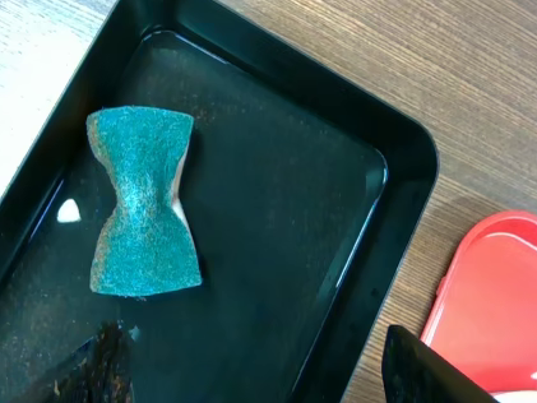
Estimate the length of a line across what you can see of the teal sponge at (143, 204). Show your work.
Actual size: about 8.9 cm
Edge pixels: (141, 106), (146, 296)
Apparent size = sqrt((146 - 141)^2 + (296 - 106)^2) = 190 px
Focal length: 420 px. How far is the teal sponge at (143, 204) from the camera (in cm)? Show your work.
Distance from the camera = focal length * actual size / apparent size = 420 * 8.9 / 190 = 19.7 cm
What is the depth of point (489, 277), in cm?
27.3
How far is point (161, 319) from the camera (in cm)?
22.8
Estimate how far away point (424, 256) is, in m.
0.267
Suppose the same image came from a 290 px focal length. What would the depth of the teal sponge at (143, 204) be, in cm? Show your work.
Distance from the camera = focal length * actual size / apparent size = 290 * 8.9 / 190 = 13.6 cm
